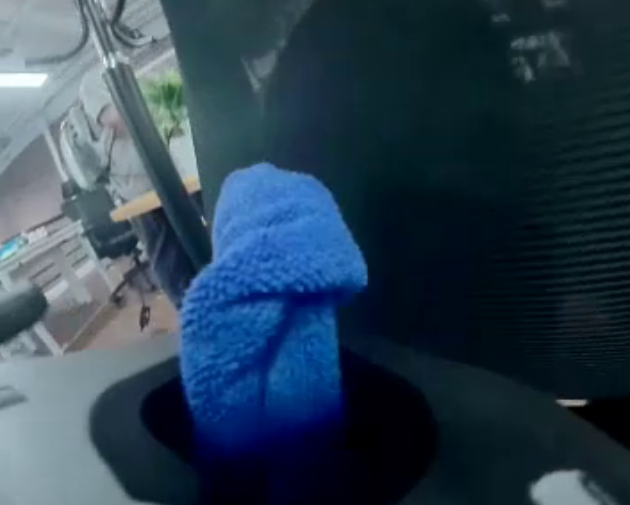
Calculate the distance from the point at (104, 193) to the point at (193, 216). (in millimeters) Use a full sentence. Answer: The distance of the point at (104, 193) from the point at (193, 216) is about 2404 mm.
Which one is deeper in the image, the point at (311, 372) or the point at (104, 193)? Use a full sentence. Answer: As for the point at (104, 193) and the point at (311, 372), the farther away is the point at (104, 193).
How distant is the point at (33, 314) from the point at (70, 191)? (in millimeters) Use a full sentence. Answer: distance from the point at (70, 191) to the point at (33, 314) is roughly 2738 mm
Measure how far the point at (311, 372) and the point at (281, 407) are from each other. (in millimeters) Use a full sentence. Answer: distance from the point at (311, 372) to the point at (281, 407) is roughly 12 mm
